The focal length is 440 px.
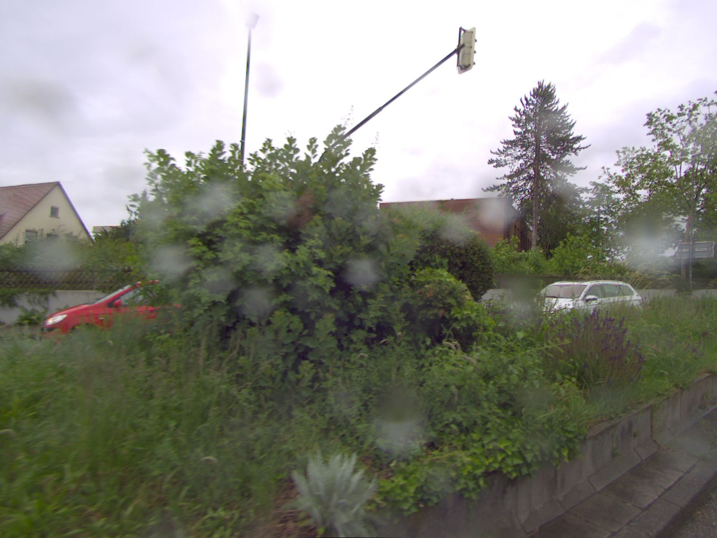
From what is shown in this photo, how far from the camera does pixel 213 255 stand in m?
3.11

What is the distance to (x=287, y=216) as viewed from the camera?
3.49 meters

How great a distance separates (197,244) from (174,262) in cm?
23

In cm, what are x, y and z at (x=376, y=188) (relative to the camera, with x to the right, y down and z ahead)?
(16, -69, 397)

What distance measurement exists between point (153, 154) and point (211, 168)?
0.43m

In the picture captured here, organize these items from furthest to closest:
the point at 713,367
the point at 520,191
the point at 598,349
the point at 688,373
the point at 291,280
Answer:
the point at 520,191 > the point at 713,367 > the point at 688,373 > the point at 598,349 > the point at 291,280

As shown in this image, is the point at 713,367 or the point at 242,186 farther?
the point at 713,367

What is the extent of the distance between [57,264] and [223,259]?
14134mm

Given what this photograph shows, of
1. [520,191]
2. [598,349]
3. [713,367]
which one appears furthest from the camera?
[520,191]

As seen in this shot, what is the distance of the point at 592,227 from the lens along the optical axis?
135ft

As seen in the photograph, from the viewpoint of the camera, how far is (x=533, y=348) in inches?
168

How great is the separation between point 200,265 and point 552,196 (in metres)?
41.0

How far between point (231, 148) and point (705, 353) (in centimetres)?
571

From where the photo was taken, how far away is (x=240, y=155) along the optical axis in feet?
11.6

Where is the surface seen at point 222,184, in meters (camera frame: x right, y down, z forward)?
(-1.05, -0.62, 3.37)

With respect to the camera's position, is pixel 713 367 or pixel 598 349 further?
pixel 713 367

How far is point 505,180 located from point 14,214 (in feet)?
147

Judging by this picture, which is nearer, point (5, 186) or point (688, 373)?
point (688, 373)

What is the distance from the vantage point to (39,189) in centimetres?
4057

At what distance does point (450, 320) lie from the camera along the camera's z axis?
3435 mm

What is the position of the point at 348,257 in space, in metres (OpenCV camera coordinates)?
(-0.08, -0.09, 3.35)

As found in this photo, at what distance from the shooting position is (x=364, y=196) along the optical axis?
12.3ft

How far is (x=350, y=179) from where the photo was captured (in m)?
3.72
